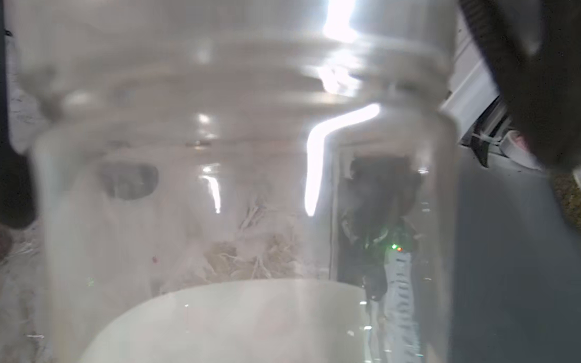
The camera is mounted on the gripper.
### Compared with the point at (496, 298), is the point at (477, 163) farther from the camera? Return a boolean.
True

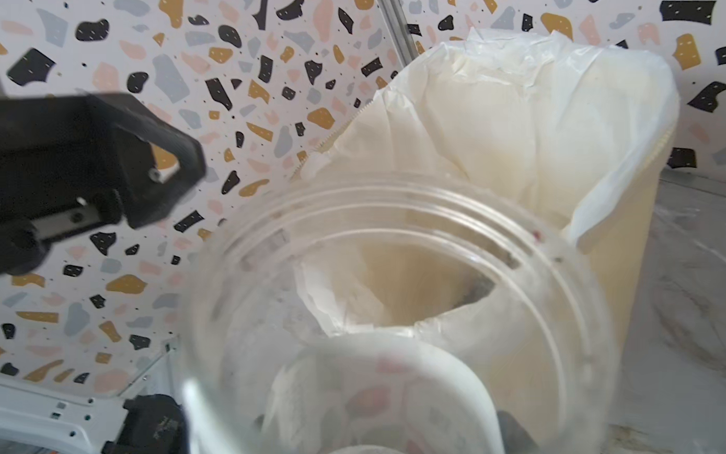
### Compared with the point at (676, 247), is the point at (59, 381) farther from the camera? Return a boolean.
True

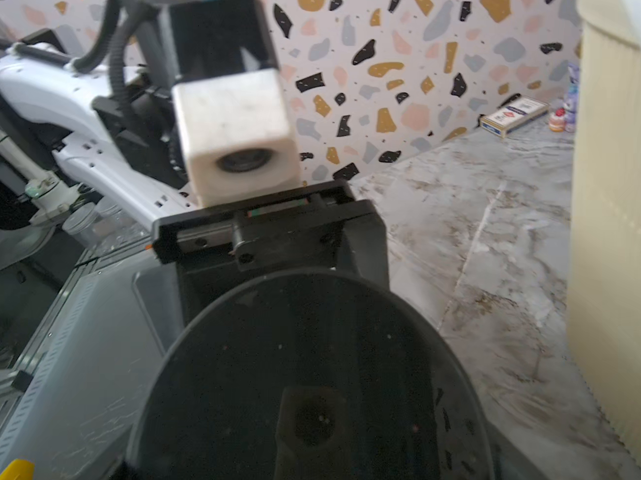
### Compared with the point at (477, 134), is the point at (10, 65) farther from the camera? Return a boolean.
False

